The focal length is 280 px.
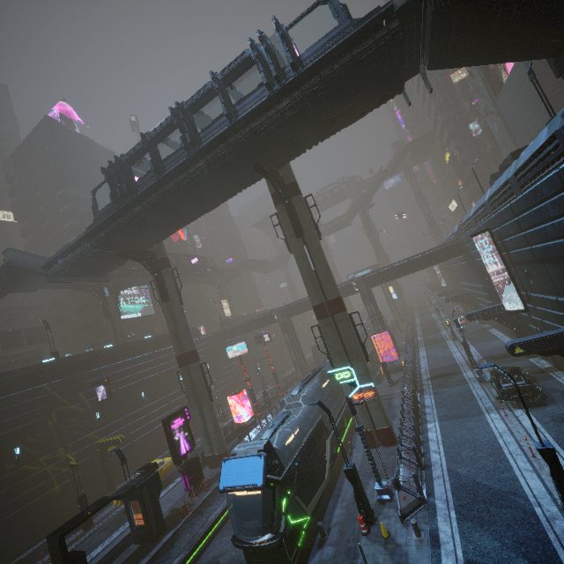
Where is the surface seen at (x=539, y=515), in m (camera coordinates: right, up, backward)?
(9.58, -8.66, -10.48)

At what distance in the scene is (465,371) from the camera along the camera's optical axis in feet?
84.8

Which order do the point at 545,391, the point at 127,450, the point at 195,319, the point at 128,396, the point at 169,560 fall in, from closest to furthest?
1. the point at 169,560
2. the point at 545,391
3. the point at 127,450
4. the point at 128,396
5. the point at 195,319

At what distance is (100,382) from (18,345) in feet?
63.1

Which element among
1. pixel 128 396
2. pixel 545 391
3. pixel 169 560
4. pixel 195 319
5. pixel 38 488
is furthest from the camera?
pixel 195 319

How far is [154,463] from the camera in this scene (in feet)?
62.7

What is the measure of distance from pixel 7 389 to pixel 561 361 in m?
43.9

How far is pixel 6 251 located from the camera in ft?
88.8

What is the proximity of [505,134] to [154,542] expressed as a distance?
60.2 metres

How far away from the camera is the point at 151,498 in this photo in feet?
58.5

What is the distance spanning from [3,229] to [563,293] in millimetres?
109312

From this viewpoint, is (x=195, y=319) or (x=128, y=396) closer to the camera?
(x=128, y=396)

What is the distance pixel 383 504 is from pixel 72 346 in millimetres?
49282

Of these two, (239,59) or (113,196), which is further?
(113,196)

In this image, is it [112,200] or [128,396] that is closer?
[112,200]

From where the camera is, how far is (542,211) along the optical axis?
1360 centimetres

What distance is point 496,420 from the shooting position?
17.0 meters

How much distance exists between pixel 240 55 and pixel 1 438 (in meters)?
33.0

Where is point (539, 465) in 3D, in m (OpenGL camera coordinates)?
(11.55, -8.23, -12.63)

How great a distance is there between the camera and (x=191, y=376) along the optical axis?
83.8 ft

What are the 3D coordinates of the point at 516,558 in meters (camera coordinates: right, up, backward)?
(7.78, -9.15, -9.34)

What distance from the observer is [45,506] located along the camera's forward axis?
2369cm

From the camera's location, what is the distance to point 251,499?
1386cm
